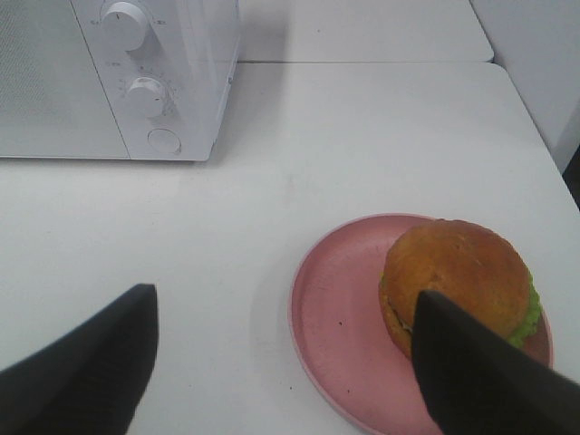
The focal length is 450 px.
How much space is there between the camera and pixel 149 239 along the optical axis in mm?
464

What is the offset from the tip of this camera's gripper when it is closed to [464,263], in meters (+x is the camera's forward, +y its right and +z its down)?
(0.191, 0.119, 0.012)

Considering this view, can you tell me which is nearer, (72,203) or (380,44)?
(72,203)

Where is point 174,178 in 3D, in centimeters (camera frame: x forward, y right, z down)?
(52.7, -13.4, -2.5)

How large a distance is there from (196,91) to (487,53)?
1.510ft

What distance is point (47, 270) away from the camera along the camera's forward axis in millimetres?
445

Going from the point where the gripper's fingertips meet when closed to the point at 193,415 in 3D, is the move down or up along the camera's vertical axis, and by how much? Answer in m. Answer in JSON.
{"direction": "down", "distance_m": 0.132}

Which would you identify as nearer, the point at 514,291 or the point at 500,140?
the point at 514,291

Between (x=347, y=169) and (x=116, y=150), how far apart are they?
264 millimetres

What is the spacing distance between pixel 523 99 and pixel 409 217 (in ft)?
0.970

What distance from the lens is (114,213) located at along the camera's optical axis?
491 millimetres

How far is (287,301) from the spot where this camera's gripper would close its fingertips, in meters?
0.295

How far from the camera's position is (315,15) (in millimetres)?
769

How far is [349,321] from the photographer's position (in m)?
0.393

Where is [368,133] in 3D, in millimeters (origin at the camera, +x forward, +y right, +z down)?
(566, 98, -84)

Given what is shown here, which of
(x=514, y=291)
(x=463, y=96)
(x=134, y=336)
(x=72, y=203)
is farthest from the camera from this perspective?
(x=463, y=96)

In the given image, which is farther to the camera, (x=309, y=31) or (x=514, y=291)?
(x=309, y=31)

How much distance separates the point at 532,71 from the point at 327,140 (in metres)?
0.279

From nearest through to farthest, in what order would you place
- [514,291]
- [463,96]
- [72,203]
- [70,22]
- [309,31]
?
[514,291], [70,22], [72,203], [463,96], [309,31]

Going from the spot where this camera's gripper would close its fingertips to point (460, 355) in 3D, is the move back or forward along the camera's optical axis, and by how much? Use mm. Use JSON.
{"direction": "back", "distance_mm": 25}

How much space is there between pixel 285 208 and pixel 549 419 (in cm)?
42.1

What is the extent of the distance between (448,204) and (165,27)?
1.081ft

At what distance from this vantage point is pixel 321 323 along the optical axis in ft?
1.283

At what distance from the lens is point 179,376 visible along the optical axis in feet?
1.211

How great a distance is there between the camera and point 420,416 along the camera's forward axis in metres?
0.339

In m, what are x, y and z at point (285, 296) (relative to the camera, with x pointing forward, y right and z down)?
(0.413, -0.003, 0.088)

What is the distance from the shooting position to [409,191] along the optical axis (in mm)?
497
